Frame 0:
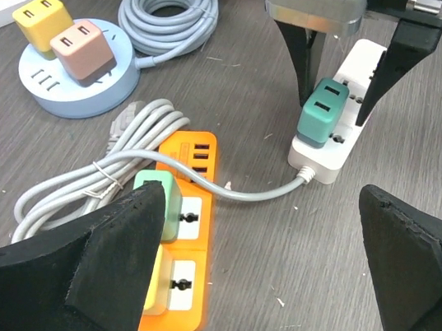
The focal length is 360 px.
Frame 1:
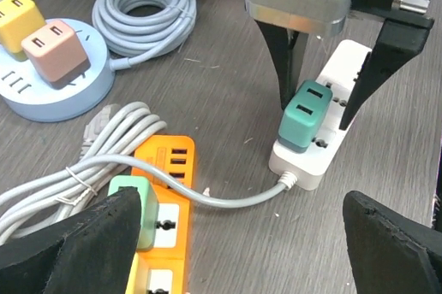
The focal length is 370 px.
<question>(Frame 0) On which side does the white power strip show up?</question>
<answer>Right.</answer>
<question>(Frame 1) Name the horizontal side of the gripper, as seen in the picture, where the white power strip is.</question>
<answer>Right.</answer>
